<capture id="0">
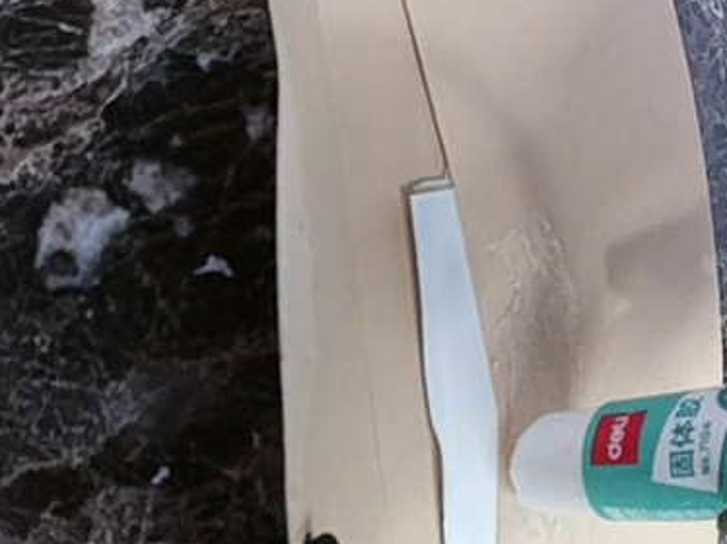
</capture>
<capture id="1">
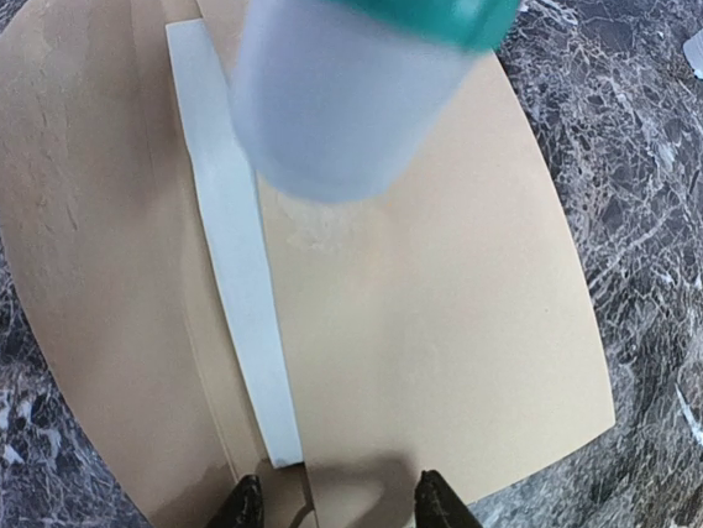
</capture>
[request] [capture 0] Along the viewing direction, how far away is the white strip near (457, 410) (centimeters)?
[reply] 12.5
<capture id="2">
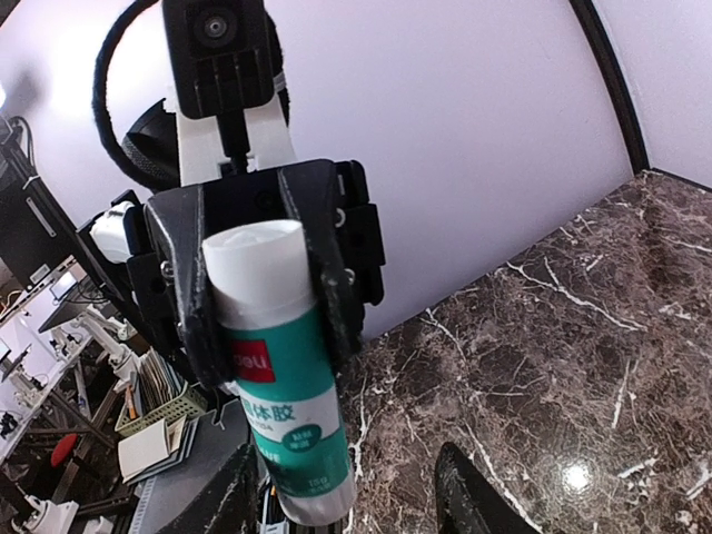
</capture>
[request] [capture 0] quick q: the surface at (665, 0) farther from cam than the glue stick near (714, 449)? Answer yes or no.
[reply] yes
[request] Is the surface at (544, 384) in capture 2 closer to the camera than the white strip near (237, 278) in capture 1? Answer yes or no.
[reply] no
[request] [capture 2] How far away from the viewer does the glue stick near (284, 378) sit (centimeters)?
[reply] 7.5
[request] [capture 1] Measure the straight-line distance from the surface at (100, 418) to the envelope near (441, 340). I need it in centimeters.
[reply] 8.9
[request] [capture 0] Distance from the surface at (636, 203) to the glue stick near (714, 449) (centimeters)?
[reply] 7.4
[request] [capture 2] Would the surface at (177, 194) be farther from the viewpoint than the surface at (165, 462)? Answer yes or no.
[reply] no
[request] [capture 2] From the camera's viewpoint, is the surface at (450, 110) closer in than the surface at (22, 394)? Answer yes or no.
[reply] yes
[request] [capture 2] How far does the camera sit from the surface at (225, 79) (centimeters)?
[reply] 11.7
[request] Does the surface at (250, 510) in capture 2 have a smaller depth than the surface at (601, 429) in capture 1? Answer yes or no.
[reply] yes
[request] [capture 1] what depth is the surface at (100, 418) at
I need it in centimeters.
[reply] 8.9
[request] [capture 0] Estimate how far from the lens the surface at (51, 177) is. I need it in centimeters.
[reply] 9.3
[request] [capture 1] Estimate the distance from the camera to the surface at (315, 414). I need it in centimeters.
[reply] 9.8
